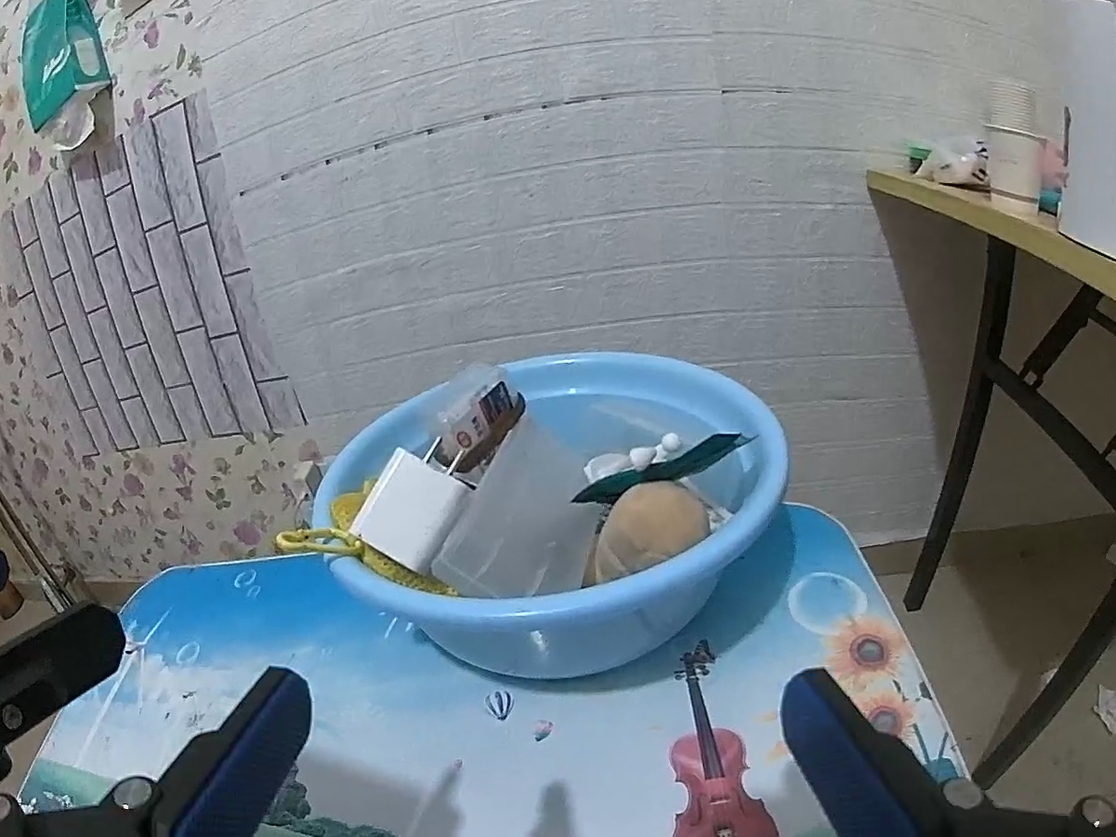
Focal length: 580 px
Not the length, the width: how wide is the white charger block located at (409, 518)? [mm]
41

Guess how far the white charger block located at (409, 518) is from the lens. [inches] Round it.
10

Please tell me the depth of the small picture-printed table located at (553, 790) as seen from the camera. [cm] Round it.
24

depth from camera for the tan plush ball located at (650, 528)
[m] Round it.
0.23

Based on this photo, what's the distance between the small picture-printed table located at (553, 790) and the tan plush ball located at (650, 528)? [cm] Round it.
13

